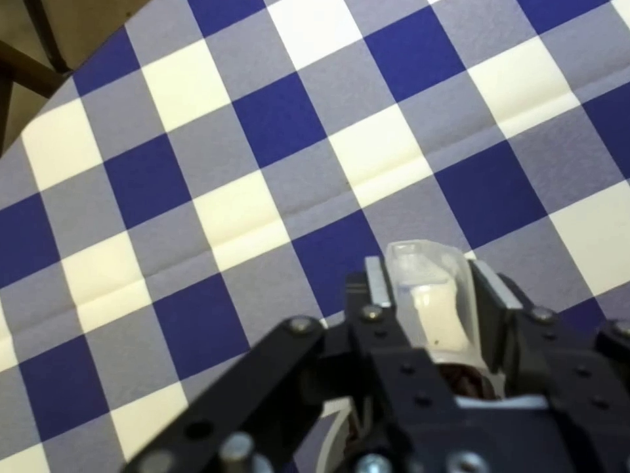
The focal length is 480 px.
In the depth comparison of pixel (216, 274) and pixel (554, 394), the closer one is pixel (554, 394).
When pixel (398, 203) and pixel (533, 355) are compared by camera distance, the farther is pixel (398, 203).
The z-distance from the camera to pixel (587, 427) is 0.08 metres.
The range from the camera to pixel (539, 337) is 0.11 metres.
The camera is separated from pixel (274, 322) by 0.25 metres.
